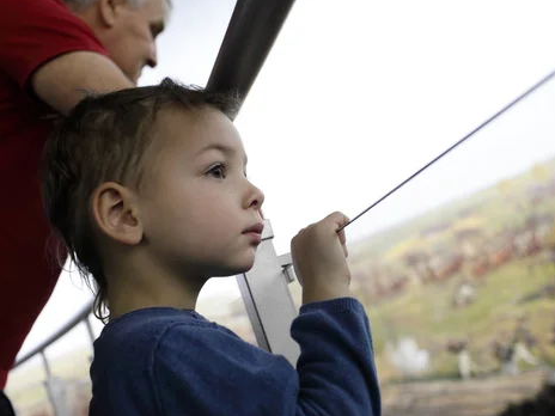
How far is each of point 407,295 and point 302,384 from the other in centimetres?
19

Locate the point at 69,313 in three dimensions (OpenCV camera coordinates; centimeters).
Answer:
(-55, 28, 177)

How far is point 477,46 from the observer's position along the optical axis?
23.4 inches

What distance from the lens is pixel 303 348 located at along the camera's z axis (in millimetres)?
521

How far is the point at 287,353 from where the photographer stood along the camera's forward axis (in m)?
0.72

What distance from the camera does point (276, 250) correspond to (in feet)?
2.47

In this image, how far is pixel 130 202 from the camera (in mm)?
610

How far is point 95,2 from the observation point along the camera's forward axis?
937 mm

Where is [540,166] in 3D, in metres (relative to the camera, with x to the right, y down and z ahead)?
(0.22, -0.03, 0.55)

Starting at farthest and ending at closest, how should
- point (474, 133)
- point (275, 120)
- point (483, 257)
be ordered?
point (275, 120) > point (483, 257) > point (474, 133)

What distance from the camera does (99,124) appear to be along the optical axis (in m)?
0.65

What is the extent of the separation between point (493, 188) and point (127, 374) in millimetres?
341

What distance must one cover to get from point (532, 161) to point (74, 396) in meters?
1.60

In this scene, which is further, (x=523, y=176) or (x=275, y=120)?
(x=275, y=120)

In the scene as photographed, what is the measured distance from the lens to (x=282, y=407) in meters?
0.47

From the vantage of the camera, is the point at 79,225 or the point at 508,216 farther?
the point at 79,225

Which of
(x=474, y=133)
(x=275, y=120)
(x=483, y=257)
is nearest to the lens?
(x=474, y=133)

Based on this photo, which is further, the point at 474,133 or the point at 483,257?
the point at 483,257

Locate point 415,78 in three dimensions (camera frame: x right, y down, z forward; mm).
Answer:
(141, -133, 672)

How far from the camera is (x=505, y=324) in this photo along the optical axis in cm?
55

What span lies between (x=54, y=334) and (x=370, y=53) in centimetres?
144

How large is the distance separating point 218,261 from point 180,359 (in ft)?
0.36

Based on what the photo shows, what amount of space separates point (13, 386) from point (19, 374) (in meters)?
0.06
